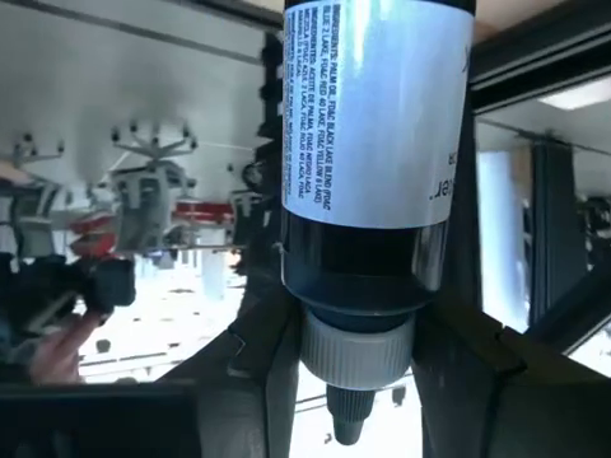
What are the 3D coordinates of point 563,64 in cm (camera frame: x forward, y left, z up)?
(24.9, -16.0, 10.2)

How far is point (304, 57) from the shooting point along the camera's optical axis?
0.232 ft

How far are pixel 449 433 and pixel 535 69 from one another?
0.26 m

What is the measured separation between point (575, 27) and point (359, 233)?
207 millimetres

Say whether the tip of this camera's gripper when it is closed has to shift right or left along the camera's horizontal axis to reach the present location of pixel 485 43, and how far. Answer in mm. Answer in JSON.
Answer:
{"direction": "right", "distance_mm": 93}

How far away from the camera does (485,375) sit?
0.06m

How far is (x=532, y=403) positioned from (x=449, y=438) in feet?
0.10

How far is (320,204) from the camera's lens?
75 mm

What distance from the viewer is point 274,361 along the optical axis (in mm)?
67

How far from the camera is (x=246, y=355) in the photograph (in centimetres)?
6.6

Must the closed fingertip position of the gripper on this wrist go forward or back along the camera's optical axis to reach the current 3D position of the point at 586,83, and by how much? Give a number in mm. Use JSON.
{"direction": "forward", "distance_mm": 150}

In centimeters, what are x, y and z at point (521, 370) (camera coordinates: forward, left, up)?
(5.8, -3.1, -2.0)

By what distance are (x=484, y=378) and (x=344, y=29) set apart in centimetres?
5.8

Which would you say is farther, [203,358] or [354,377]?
[354,377]

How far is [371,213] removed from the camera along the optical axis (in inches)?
2.85

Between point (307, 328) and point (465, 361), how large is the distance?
0.114 feet

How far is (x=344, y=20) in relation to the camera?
65 mm

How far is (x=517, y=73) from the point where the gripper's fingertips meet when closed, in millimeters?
213

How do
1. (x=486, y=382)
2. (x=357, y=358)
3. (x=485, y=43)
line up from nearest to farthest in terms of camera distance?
(x=486, y=382) → (x=357, y=358) → (x=485, y=43)

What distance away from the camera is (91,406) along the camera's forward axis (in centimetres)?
3.6

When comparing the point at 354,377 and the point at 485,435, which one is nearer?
the point at 485,435

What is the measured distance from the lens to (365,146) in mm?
68

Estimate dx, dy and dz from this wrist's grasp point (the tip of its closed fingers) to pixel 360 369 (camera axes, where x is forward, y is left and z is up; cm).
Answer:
(-2.2, 0.3, -1.1)

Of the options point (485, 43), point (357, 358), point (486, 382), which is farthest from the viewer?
point (485, 43)

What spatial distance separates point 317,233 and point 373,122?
23 millimetres

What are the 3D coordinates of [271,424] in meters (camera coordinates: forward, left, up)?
(0.068, 0.005, -0.032)
